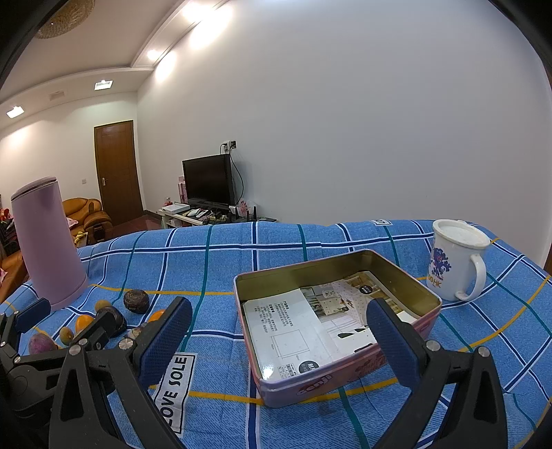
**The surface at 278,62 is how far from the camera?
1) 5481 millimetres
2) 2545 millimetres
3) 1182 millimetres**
3

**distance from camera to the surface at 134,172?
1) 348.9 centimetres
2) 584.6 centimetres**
1

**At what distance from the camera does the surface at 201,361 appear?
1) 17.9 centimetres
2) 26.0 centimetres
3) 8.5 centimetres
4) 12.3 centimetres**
1

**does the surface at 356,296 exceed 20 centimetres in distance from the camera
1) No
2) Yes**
2

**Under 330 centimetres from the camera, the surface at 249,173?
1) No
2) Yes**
2

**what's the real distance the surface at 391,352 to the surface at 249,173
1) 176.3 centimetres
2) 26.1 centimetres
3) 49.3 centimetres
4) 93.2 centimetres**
1

